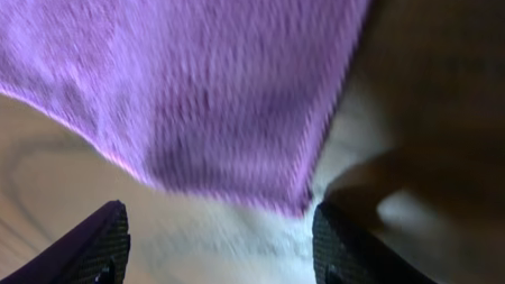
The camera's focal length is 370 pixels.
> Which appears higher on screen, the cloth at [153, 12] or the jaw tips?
The cloth at [153, 12].
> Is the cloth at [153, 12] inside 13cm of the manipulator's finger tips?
Yes.
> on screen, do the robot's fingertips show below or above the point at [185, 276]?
Above.
